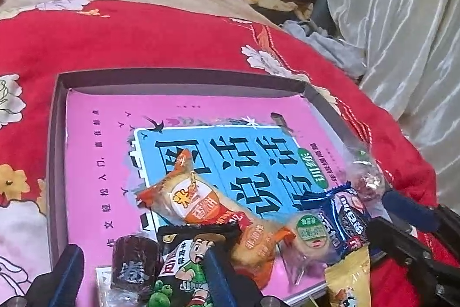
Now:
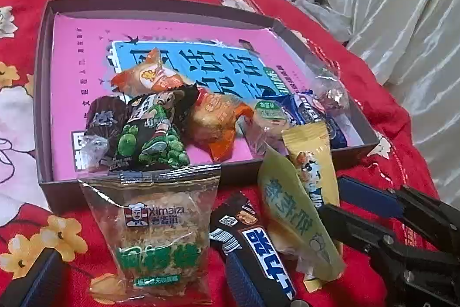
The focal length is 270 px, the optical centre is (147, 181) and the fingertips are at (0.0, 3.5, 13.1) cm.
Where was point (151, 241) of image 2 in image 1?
out of view
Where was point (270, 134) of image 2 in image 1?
[311, 263]
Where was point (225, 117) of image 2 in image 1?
[266, 252]
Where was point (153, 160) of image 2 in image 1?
out of view
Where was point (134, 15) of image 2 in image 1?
[157, 89]
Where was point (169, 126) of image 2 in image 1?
[207, 292]
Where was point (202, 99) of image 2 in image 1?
[243, 236]
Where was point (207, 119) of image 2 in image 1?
[246, 258]
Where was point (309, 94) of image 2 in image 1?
[348, 189]
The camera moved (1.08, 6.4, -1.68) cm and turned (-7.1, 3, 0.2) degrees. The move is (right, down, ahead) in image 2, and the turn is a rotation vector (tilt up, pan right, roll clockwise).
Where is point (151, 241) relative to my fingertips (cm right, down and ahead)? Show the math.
Same point in image 1: out of view, so can't triangulate
Depth by eye ≈ 11.2 cm
Right of the camera = (x − centre x) × depth / focal length = (151 − 147) × 11.2 / 270 = 0.2 cm
Down from the camera = (y − centre y) × depth / focal length = (241 − 181) × 11.2 / 270 = 2.5 cm
Offset = (right, down, depth) − fingertips = (0.2, 2.5, 11.2) − (0.0, 3.5, 13.1) = (0.2, -1.0, -1.9) cm
Would the fingertips close on that exact spot? maybe
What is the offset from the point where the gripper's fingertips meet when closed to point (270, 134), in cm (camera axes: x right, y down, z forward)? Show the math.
Same point in image 1: (311, 263)
Lens distortion: too large to triangulate
Depth by eye ≈ 17.2 cm
Right of the camera ≈ 8.6 cm
Down from the camera ≈ -3.2 cm
Offset = (right, down, depth) − fingertips = (8.6, -3.2, 17.2) − (0.0, 3.5, 13.1) = (8.6, -6.7, 4.1) cm
Would the fingertips close on that exact spot? no
